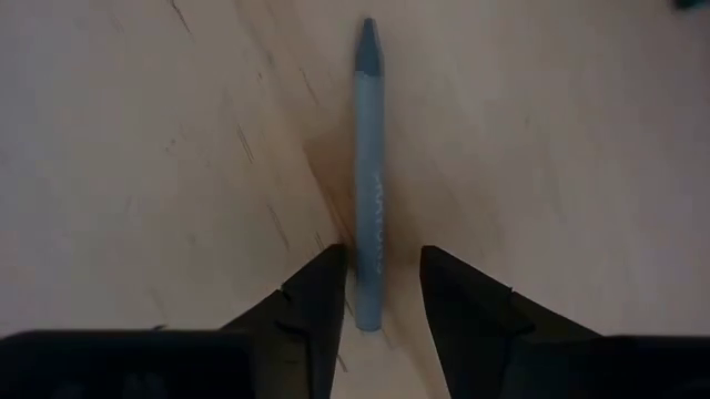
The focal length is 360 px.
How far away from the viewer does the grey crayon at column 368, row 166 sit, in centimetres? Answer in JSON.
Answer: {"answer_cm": 10.4}
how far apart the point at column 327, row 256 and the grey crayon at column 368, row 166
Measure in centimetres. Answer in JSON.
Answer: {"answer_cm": 2.9}
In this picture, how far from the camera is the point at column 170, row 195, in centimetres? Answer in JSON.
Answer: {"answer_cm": 10.3}
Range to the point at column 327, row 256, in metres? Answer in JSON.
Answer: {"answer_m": 0.095}
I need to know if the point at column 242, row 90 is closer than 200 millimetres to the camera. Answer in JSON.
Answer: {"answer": true}
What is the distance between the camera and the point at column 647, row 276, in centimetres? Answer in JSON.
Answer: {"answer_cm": 12.6}
